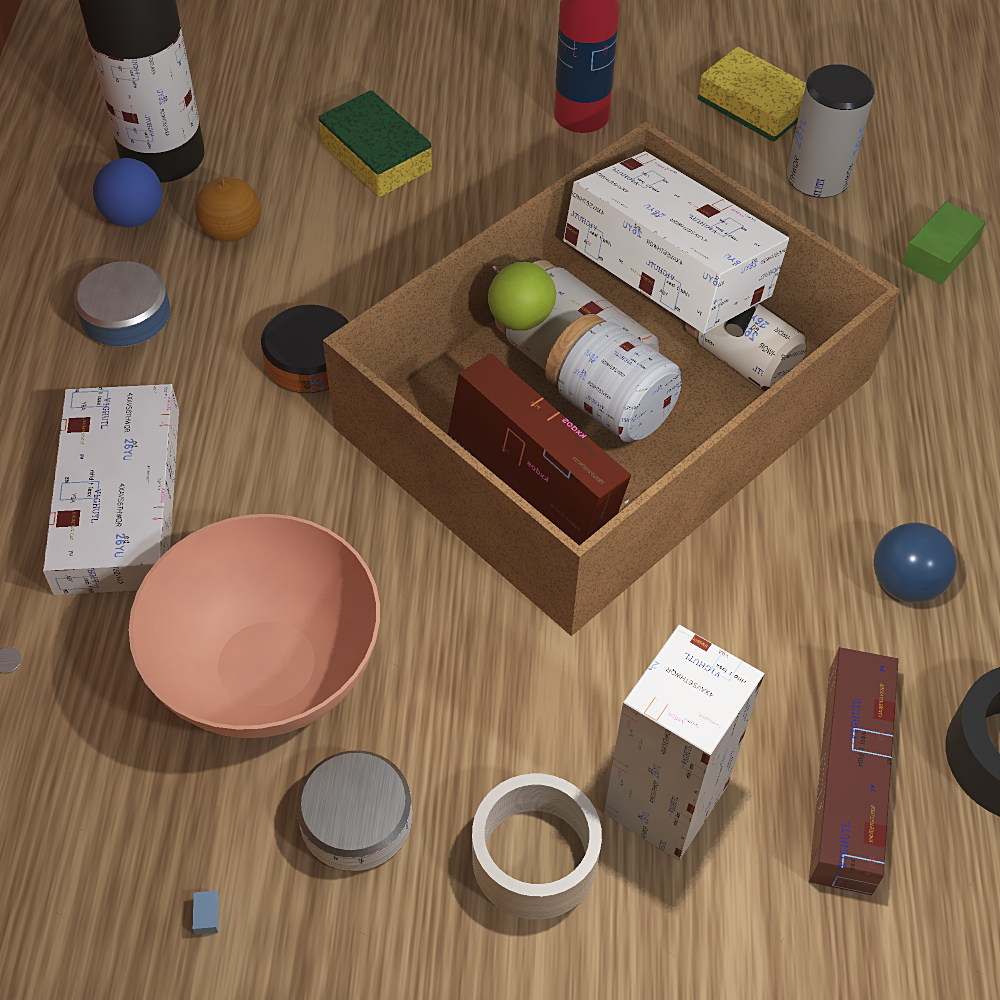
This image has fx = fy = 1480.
the depth at the block located at column 205, row 912? 3.5 ft.
distance camera the bowl located at column 255, row 625 4.0 ft.
Not the pixel distance, the real one: how far is the can located at column 122, row 304 from the surface at column 559, row 173? 1.5 ft.
